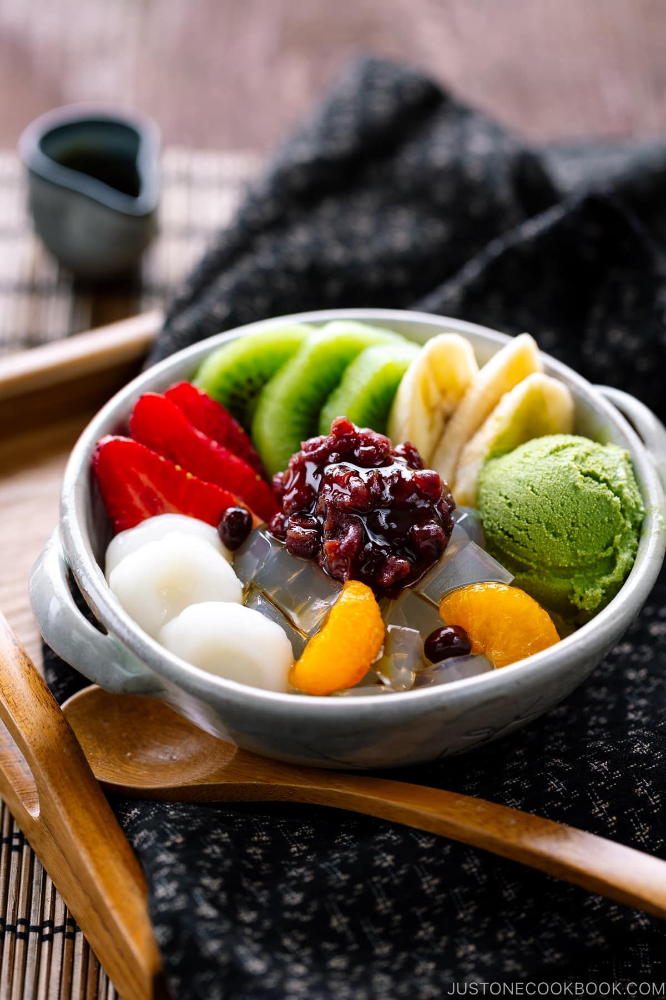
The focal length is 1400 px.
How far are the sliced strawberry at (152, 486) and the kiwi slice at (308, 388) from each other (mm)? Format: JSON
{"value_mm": 52}
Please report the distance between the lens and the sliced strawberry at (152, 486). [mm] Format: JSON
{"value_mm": 349}
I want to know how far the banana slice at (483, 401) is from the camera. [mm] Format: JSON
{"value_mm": 370}
